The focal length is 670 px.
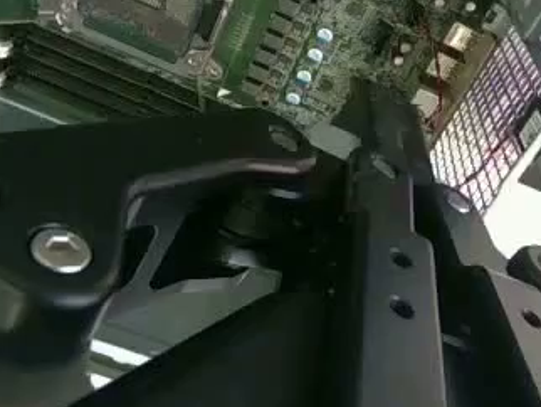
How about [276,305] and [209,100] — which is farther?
[209,100]

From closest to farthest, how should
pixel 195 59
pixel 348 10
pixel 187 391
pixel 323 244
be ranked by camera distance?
pixel 187 391 < pixel 323 244 < pixel 348 10 < pixel 195 59

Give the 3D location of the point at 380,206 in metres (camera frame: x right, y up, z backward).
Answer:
(0.017, 0.000, -0.104)

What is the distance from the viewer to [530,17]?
22.5 centimetres

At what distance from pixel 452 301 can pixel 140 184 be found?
0.051 meters

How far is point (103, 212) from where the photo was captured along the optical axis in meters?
0.082

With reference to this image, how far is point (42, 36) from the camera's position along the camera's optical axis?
36.6cm

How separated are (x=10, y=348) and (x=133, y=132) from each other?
0.121 ft

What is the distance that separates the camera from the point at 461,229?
0.377 feet

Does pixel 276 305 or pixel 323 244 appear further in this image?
pixel 323 244

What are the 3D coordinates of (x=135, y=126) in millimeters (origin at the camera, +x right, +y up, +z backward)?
(-20, 11, -99)

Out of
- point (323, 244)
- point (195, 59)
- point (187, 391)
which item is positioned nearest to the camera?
point (187, 391)

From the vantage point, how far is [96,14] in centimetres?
35.2

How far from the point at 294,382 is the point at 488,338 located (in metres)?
0.030

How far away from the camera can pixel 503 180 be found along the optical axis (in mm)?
214

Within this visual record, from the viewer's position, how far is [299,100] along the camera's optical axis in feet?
1.197

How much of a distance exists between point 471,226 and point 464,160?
0.542 ft

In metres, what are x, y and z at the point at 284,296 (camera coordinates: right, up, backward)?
(0.002, -0.012, -0.090)

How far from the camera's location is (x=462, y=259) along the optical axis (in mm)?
106

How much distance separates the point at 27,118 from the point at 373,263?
13.24 inches

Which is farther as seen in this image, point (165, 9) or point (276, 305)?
point (165, 9)

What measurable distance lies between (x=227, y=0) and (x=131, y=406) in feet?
0.980

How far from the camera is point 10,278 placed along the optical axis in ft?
0.226
